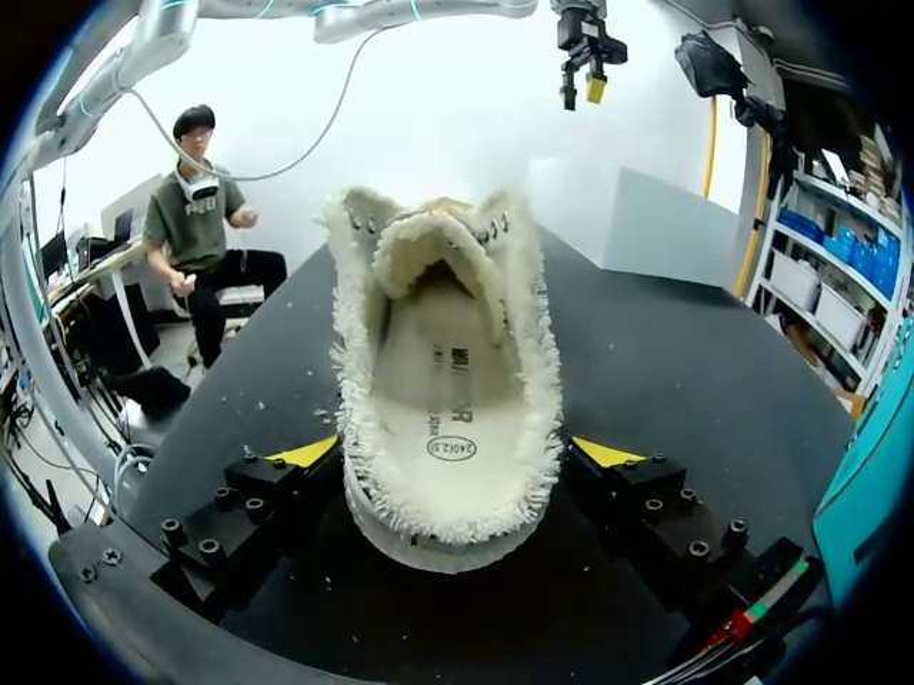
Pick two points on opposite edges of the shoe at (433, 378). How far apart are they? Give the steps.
Actual size ≈ 7.1 cm
Endpoints: (339, 384), (559, 370)
Apparent size = √((559 - 339)² + (384 - 370)²) = 220 px
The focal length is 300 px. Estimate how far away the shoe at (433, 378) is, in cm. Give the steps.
Distance = focal length · actual size / apparent size = 300 · 7.1 / 220 = 9.7 cm
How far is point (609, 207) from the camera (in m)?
0.33
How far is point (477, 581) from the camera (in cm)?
7.9
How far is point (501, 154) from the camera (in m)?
1.25
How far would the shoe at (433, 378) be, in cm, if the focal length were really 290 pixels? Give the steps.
Distance = focal length · actual size / apparent size = 290 · 7.1 / 220 = 9.4 cm
